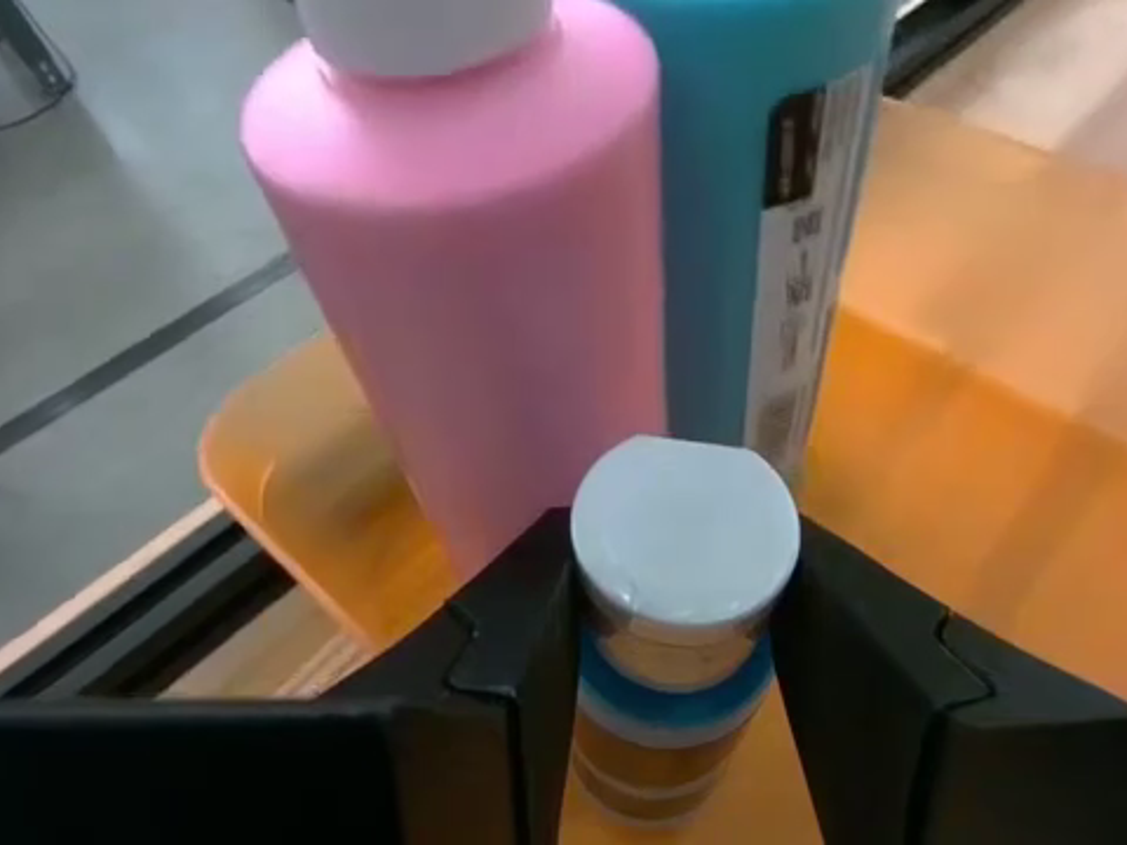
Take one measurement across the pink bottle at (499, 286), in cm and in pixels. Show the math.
True span: about 4.3 cm
Edges: (313, 289), (660, 284)
Apparent span = sqrt((660 - 313)^2 + (289 - 284)^2) = 347 px
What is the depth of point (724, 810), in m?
0.16
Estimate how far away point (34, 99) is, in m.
2.21
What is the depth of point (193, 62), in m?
2.28
